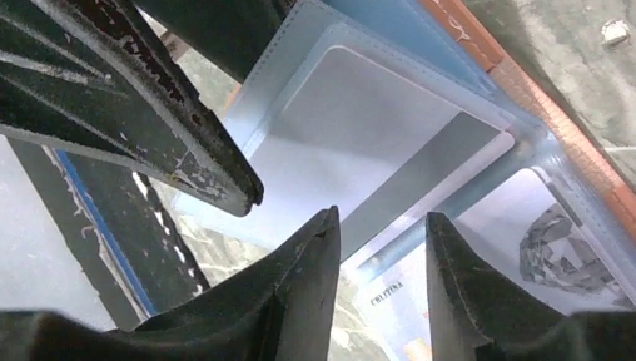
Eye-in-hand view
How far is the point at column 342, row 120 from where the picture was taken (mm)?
Roughly 144mm from the viewpoint.
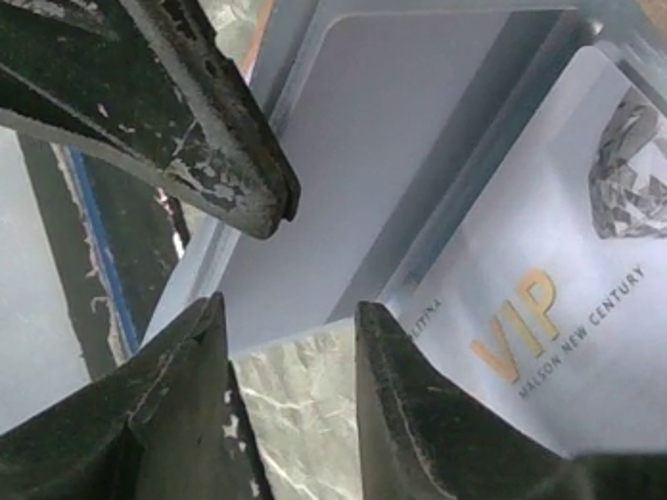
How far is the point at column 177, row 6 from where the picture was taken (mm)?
Roughly 106mm from the viewpoint.
